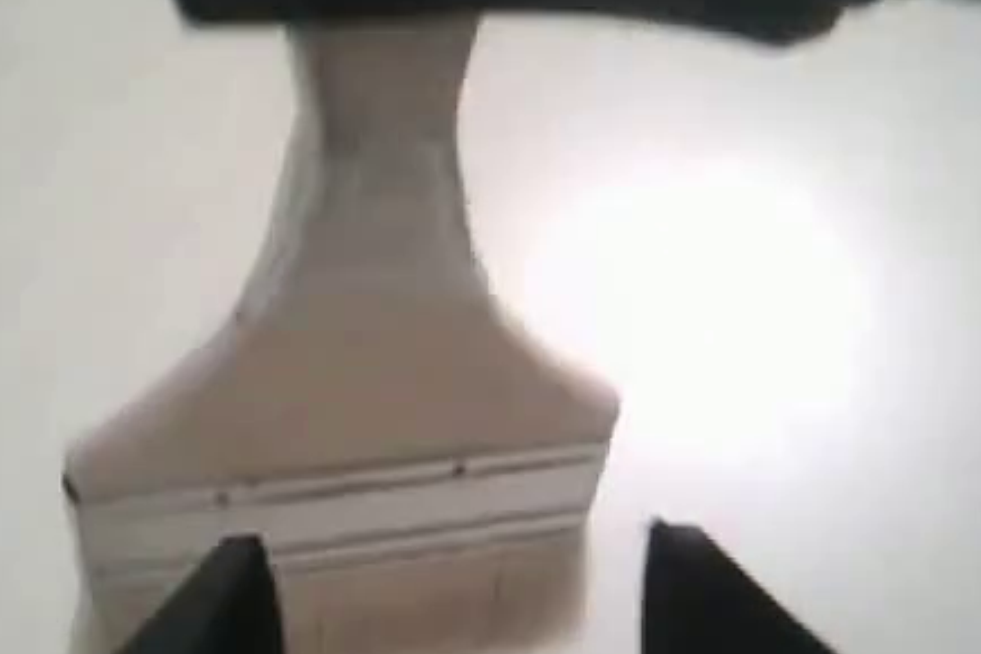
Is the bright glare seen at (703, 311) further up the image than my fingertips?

yes

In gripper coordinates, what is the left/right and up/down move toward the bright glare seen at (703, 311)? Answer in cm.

10.3 to the right and 8.7 down

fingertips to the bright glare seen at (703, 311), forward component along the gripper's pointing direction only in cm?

32.8

